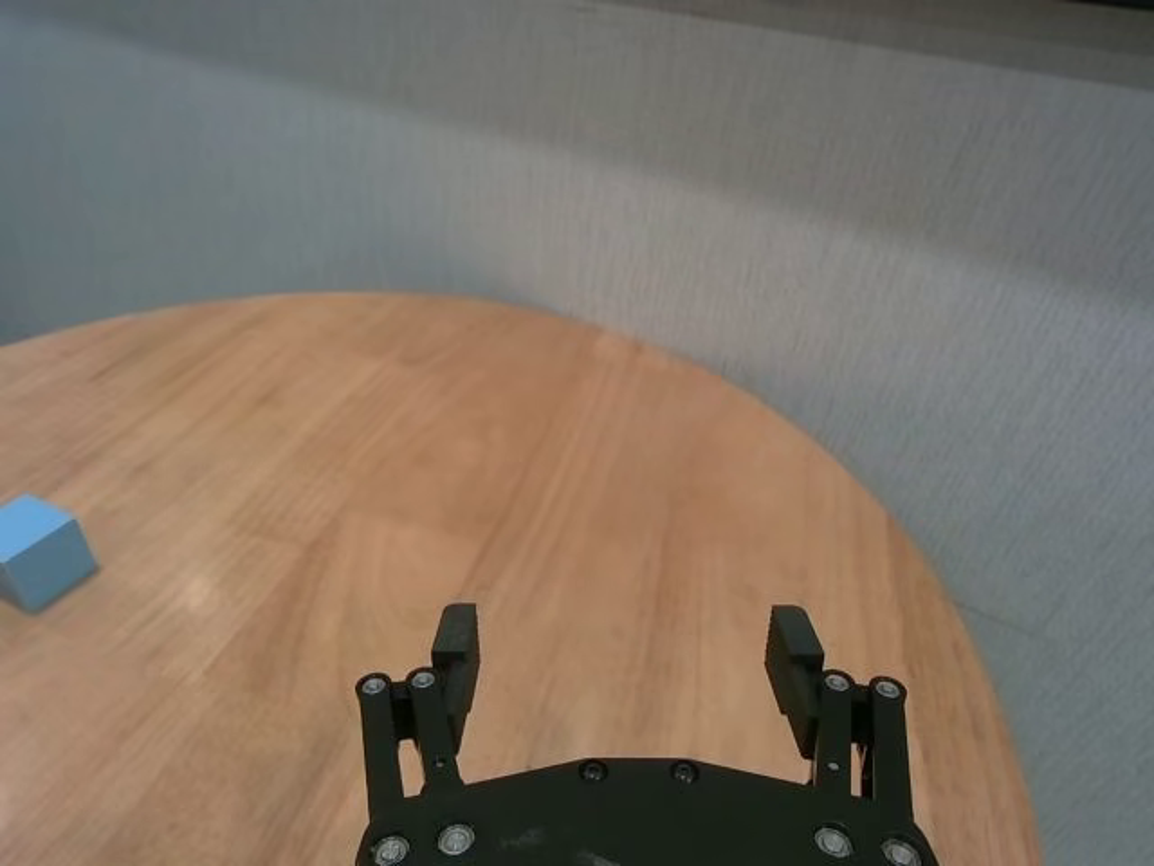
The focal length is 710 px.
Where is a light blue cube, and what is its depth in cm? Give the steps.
Pixel: (40, 551)
Edge pixels: (48, 502), (48, 605)
Apparent size = 605 − 502 = 103 px
True size ≈ 4.2 cm
Depth = focal length × true size / apparent size = 710 × 4.2 / 103 = 29.0 cm
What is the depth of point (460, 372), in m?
0.462
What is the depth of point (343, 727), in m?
0.258
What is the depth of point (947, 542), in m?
0.473
